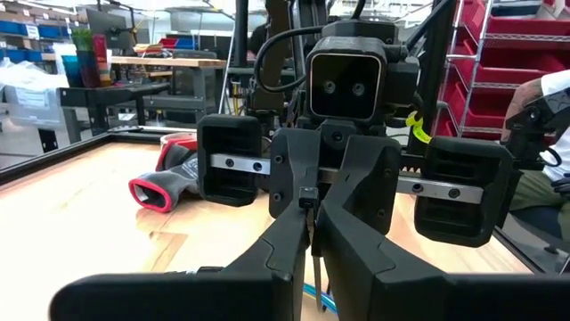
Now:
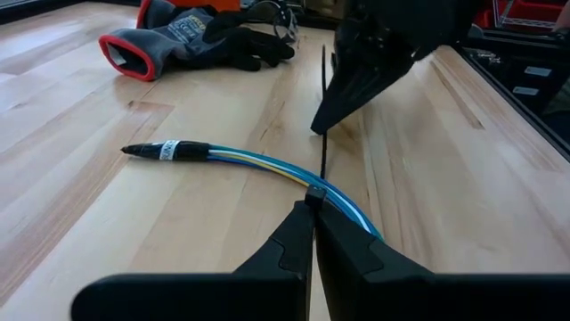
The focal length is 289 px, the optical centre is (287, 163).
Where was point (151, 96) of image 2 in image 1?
[168, 226]
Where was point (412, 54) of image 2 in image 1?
moved
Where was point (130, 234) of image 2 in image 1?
out of view
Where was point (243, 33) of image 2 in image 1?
hidden
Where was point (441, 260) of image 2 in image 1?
out of view
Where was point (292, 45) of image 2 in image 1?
hidden
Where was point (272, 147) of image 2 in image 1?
hidden
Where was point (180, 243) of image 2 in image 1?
out of view
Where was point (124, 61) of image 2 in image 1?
[146, 197]
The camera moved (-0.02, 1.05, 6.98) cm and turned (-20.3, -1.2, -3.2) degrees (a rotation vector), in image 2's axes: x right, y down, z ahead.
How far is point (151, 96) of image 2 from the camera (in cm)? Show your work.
In image 1: (168, 226)
Lens distortion: small
Corrected for the turn = (168, 226) rotated by (20.3, 1.2, 3.2) degrees = (176, 116)
Shift in x = 176 − 151 = 25 px
Pixels from centre = 176 − 287 = -111 px
Depth = (focal length × move right − pixels from centre × move ahead) ÷ shift = (289 × (-0.02) − (-111) × 6.98) ÷ 25 = (-5.78 − (-774.78)) ÷ 25 = 769 ÷ 25 = 30.8 cm
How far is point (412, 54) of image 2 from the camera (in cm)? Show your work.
In image 1: it moved, so can't triangulate
Depth by eye ≈ 19.5 cm
